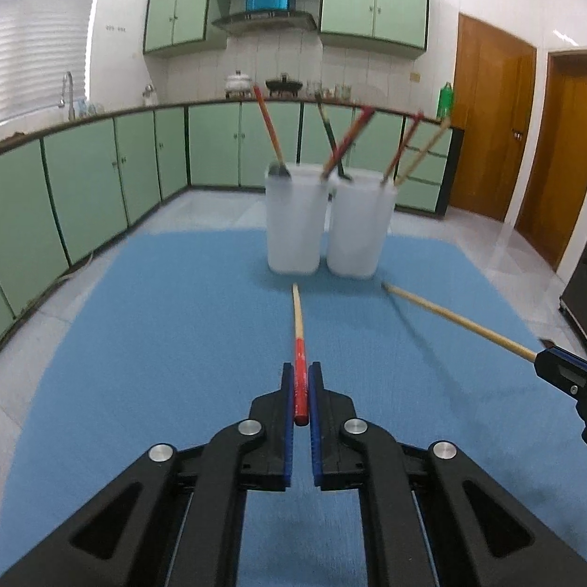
the white divided utensil holder at x=296, y=205 measured width:
6.3 cm
dist the white divided utensil holder at x=296, y=205 to the red-handled chopstick at x=335, y=154:
6.8 cm
